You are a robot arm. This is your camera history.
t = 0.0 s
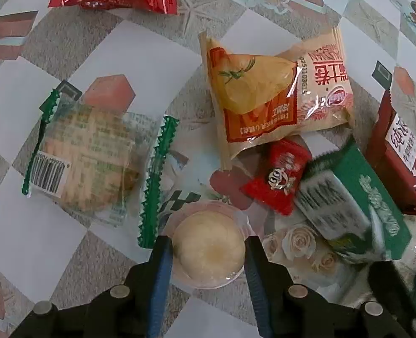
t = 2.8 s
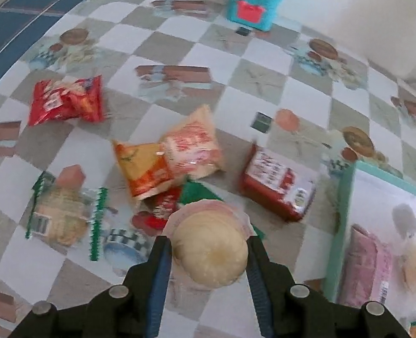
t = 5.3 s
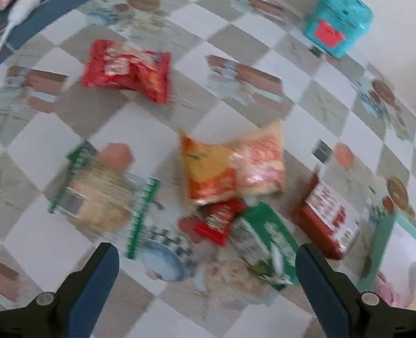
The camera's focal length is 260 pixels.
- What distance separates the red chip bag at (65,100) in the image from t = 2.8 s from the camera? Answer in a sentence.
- The red chip bag at (65,100) in the image from t = 2.8 s appears at a camera distance of 0.22 m.
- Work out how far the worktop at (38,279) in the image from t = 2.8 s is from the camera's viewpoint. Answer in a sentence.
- The depth at the worktop at (38,279) in the image from t = 2.8 s is 0.19 m.
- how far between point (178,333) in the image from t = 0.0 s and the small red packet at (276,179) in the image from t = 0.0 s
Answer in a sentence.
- Point (178,333) in the image from t = 0.0 s and the small red packet at (276,179) in the image from t = 0.0 s are 0.10 m apart.
